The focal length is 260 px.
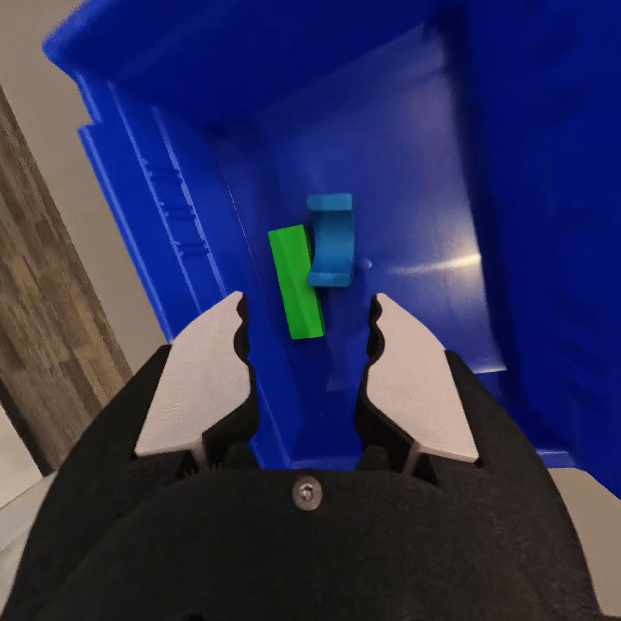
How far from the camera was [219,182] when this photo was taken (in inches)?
8.18

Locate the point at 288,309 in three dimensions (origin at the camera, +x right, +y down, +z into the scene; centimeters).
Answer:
(-1.8, -0.1, 21.4)

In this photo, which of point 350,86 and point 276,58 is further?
point 350,86

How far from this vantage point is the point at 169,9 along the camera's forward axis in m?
0.115

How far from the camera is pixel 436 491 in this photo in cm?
5.0

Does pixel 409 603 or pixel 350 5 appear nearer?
pixel 409 603

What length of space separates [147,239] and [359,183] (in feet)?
0.475

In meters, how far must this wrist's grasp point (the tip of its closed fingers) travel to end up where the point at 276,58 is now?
0.143

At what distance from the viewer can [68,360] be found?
1.473m

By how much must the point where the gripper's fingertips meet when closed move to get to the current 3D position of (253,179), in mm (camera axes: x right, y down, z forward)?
(-45, -98, 65)

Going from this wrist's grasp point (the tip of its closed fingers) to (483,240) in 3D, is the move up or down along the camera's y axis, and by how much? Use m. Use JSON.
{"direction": "up", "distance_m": 0.041}

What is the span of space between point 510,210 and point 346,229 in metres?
0.099

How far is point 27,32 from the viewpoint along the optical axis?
225 mm

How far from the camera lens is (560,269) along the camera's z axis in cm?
13.2

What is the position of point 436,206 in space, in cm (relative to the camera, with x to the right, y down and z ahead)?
(8.8, -7.3, 18.3)

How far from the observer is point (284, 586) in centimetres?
3.9

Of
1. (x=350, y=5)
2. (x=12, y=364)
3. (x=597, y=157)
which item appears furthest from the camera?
(x=12, y=364)

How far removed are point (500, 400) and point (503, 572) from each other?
0.678ft

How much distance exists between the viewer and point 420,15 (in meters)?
0.154

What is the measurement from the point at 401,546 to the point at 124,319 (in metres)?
0.331

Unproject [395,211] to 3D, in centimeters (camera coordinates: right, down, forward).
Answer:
(6.2, -7.2, 19.0)

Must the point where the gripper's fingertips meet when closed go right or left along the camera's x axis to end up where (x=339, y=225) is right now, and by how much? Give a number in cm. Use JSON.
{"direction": "right", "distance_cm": 2.2}

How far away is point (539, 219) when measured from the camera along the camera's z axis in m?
0.136

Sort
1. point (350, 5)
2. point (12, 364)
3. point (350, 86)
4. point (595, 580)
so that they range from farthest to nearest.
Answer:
point (12, 364)
point (595, 580)
point (350, 86)
point (350, 5)

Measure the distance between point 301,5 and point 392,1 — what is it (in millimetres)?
53

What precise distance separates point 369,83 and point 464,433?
0.212 m
